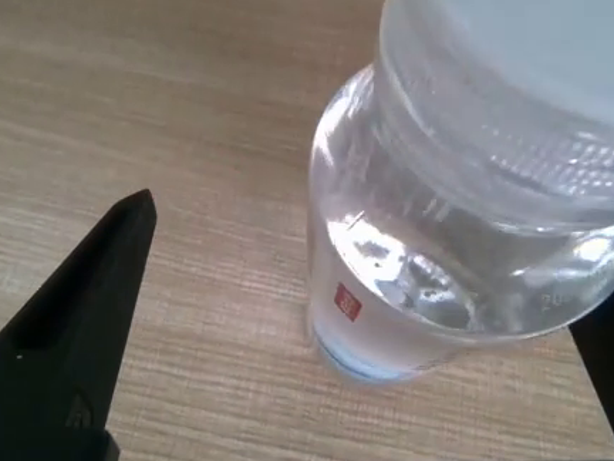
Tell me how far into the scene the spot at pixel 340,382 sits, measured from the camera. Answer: about 239 mm
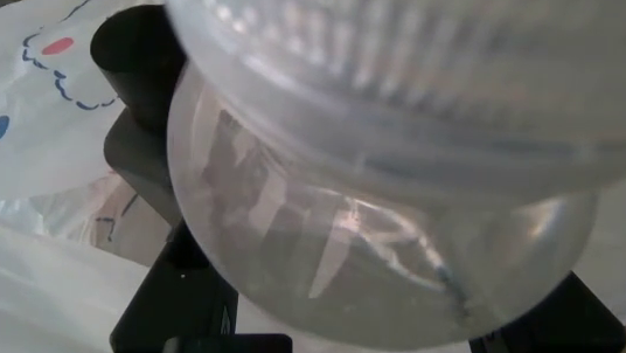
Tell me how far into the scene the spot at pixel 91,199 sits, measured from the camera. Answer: about 222 mm
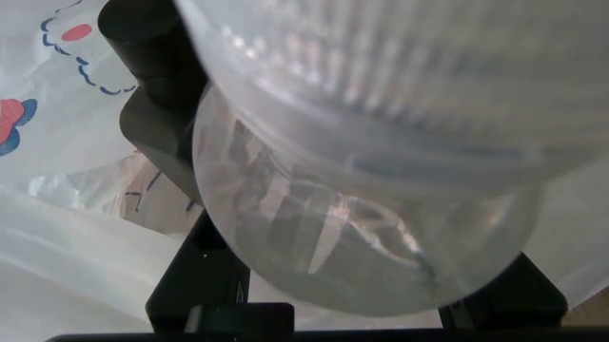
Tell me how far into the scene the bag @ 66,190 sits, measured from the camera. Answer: about 196 mm
